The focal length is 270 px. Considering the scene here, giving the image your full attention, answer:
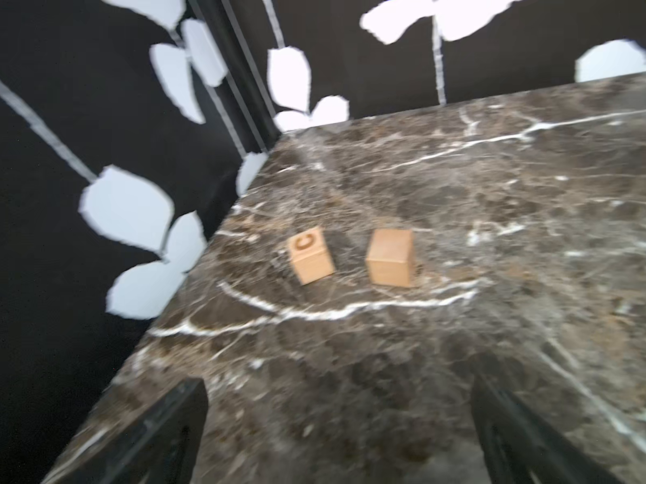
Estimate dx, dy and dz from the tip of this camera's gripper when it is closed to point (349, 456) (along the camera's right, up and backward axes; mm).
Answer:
(9, -60, -53)

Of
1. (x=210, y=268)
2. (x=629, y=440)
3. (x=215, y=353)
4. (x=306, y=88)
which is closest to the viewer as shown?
(x=629, y=440)

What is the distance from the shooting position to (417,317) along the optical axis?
0.610 ft

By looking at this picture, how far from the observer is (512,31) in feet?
1.026

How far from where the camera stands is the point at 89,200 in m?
0.264

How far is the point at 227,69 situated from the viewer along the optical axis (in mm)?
419

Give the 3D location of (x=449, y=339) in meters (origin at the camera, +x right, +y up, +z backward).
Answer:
(0.081, -0.058, -0.170)

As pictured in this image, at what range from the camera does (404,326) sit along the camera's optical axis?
0.184m

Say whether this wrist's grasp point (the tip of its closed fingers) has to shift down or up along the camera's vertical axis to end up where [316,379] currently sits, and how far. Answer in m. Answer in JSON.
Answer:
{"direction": "down", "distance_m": 0.037}

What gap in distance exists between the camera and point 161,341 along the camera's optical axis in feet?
0.806

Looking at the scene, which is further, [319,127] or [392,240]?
[319,127]

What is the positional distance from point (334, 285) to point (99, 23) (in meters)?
0.323

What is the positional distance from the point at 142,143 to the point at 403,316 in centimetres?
31.7

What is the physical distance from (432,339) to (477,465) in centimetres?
6.1

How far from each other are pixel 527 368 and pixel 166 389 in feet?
0.797

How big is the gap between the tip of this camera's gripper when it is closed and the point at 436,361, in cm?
9.6

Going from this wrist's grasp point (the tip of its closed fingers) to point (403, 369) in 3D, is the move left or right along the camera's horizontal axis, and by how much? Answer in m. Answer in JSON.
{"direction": "right", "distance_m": 0.045}

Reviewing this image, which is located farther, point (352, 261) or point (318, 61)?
point (318, 61)

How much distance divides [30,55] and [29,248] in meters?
0.144

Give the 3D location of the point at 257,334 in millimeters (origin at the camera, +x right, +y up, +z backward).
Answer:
(-51, -68, -219)

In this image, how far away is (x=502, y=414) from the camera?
0.078 m

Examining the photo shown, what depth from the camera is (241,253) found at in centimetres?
29.2

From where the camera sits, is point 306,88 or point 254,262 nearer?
point 254,262

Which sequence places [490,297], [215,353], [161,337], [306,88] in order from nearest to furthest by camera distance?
[490,297], [215,353], [161,337], [306,88]

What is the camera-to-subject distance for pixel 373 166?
321 mm

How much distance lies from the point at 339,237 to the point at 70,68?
0.277m

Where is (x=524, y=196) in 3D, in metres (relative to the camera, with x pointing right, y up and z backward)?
(0.173, 0.037, -0.223)
